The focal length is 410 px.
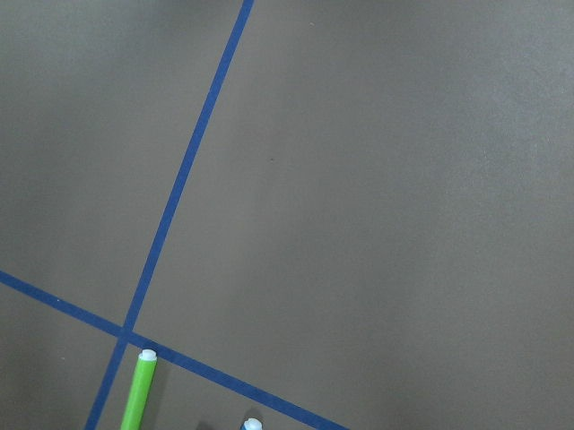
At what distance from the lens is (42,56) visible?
0.42 m

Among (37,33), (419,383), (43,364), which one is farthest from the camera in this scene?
(37,33)

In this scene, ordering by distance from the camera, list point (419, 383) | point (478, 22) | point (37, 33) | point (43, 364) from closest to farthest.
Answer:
point (419, 383) → point (478, 22) → point (43, 364) → point (37, 33)

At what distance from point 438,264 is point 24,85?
43.5 cm

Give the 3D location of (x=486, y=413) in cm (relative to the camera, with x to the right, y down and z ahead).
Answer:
(14.4, 14.5, 29.7)

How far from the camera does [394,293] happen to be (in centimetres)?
32.2

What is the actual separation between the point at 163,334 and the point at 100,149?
0.604 ft

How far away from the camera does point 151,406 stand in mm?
347

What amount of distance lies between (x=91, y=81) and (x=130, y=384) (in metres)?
0.29

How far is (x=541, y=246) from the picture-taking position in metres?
0.31

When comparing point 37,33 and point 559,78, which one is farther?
point 37,33

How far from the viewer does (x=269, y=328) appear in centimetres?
33.7

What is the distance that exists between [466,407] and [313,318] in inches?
5.02

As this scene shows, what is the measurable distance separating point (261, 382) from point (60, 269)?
0.21 meters

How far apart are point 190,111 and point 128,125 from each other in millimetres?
63

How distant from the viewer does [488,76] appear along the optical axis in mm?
332

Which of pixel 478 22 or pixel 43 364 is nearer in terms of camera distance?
pixel 478 22

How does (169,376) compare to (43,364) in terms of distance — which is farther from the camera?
(43,364)

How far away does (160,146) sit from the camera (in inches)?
15.01

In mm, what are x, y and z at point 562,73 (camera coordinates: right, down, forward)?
(215, -109, 321)

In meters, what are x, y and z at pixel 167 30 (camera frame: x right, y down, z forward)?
(-0.116, -0.177, 0.398)

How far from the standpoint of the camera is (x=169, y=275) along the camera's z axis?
361 mm

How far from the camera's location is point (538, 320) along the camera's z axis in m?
0.30
